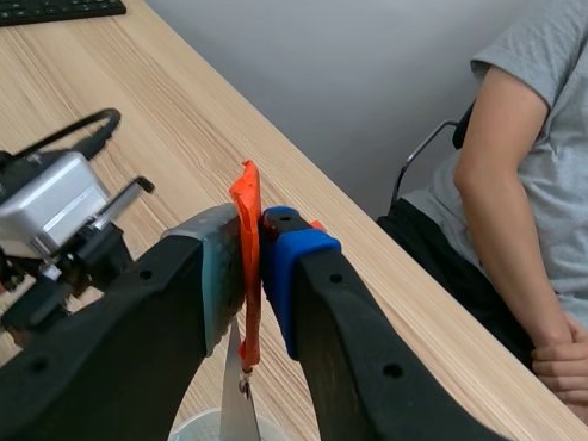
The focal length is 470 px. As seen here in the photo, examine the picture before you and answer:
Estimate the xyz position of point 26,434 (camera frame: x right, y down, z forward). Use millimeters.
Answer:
(-31, 25, 54)

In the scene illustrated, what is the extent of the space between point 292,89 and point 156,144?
482 mm

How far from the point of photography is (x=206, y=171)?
56.1 cm

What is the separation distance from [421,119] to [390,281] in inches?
23.97

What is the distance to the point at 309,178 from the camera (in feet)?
1.952

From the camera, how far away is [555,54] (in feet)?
2.208

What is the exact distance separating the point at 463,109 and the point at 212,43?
0.543 m

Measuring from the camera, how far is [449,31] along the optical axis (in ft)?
2.867

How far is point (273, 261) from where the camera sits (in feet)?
0.364

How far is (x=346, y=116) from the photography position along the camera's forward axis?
1027 millimetres

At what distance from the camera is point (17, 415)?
5.6 cm

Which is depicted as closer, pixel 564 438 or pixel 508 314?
pixel 564 438

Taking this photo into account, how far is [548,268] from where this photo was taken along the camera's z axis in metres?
0.690

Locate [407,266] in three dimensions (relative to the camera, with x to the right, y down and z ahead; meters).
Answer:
(0.131, 0.053, 0.539)

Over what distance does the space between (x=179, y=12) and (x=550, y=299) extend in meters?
0.798

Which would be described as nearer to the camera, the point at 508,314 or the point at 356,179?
the point at 508,314
